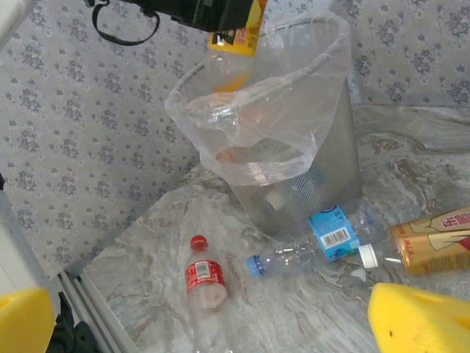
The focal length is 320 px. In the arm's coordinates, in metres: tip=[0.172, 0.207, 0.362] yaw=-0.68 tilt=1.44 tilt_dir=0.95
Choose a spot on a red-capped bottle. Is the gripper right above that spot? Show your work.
Red-capped bottle: at (207, 289)
Spot straight below the gripper: below the picture
Offset right in the picture ≈ -0.139 m
Offset up in the picture ≈ 0.258 m
Picture right, in the arm's axes = (cos(yaw), sin(yaw)) = (cos(-0.68), sin(-0.68)) = (0.778, -0.629)
Picture up, in the arm's axes = (-sin(yaw), cos(yaw)) = (0.629, 0.778)
Move = offset right · picture right + offset up · picture up = -0.139 · (0.778, -0.629) + 0.258 · (0.629, 0.778) = (0.054, 0.288) m
New position = tip + move = (0.172, 0.207) + (0.054, 0.288) = (0.226, 0.495) m
Length of the move = √(0.054² + 0.288²) = 0.293 m
Lined up (within 0.02 m)? 0.293 ≥ 0.02, so no
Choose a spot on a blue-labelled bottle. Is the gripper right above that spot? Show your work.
Blue-labelled bottle: at (328, 237)
Spot straight below the gripper: below the picture
Offset right in the picture ≈ 0.051 m
Offset up in the picture ≈ 0.264 m
Picture right, in the arm's axes = (cos(yaw), sin(yaw)) = (cos(-0.68), sin(-0.68)) = (0.778, -0.629)
Picture up, in the arm's axes = (-sin(yaw), cos(yaw)) = (0.629, 0.778)
Move = offset right · picture right + offset up · picture up = 0.051 · (0.778, -0.629) + 0.264 · (0.629, 0.778) = (0.206, 0.173) m
New position = tip + move = (0.172, 0.207) + (0.206, 0.173) = (0.378, 0.380) m
Length of the move = √(0.206² + 0.173²) = 0.269 m
Lined up (within 0.02 m)? 0.269 ≥ 0.02, so no
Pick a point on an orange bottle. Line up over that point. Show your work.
Orange bottle: at (235, 32)
Spot straight below the gripper: below the picture
Offset right in the picture ≈ 0.041 m
Offset up in the picture ≈ 0.371 m
Picture right, in the arm's axes = (cos(yaw), sin(yaw)) = (cos(-0.68), sin(-0.68)) = (0.778, -0.629)
Picture up, in the arm's axes = (-sin(yaw), cos(yaw)) = (0.629, 0.778)
Move = offset right · picture right + offset up · picture up = 0.041 · (0.778, -0.629) + 0.371 · (0.629, 0.778) = (0.265, 0.263) m
New position = tip + move = (0.172, 0.207) + (0.265, 0.263) = (0.437, 0.470) m
Length of the move = √(0.265² + 0.263²) = 0.373 m
Lined up before the move (within 0.02 m)? 0.373 ≥ 0.02, so no
